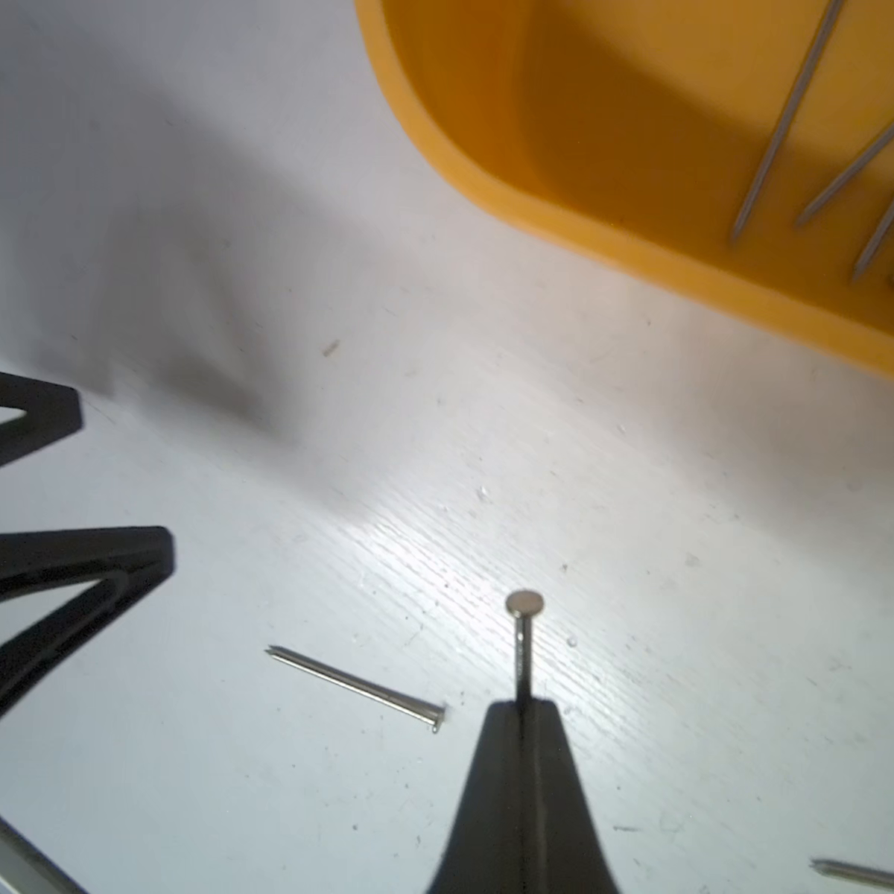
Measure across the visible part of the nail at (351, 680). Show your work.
Physical size: about 7.0 cm
Endpoints: (276, 646), (441, 720)
Size in the image = sqrt((441 - 276)^2 + (720 - 646)^2) = 181 px
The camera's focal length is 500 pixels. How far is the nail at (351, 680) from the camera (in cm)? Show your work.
Depth = focal length * physical size / size in the image = 500 * 7.0 / 181 = 19.3 cm
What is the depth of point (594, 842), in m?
0.06
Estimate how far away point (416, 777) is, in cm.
19.0
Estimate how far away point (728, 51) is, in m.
0.13
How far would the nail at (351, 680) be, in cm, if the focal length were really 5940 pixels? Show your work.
Depth = focal length * physical size / size in the image = 5940 * 7.0 / 181 = 229.7 cm
